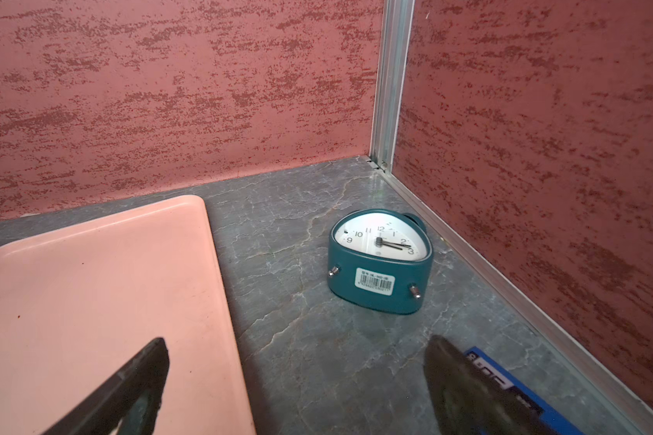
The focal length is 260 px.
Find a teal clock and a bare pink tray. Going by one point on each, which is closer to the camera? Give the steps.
Teal clock: pixel (379, 260), depth ≈ 20.6 cm
Bare pink tray: pixel (65, 300), depth ≈ 26.8 cm
Depths: 20.6 < 26.8
Closer to the camera: teal clock
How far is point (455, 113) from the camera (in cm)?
34.2
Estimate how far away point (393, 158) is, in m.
0.504
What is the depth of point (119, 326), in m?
0.240
